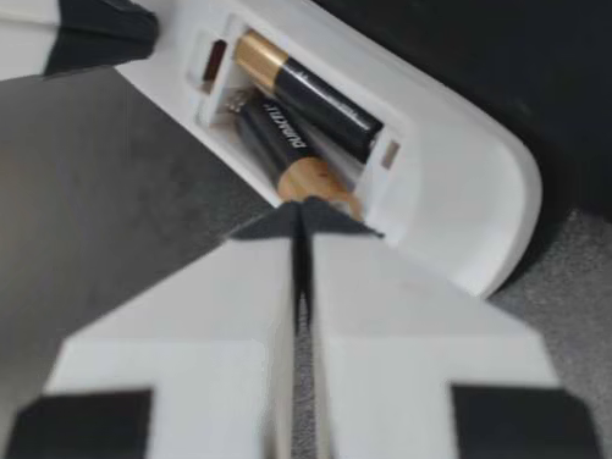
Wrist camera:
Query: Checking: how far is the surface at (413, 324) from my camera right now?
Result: It's about 72 mm away.
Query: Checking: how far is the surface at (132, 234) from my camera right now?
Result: It's about 283 mm away.
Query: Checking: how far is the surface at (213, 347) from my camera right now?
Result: It's about 68 mm away.
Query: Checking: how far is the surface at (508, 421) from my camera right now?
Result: It's about 60 mm away.
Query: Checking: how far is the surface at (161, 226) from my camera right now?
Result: It's about 270 mm away.
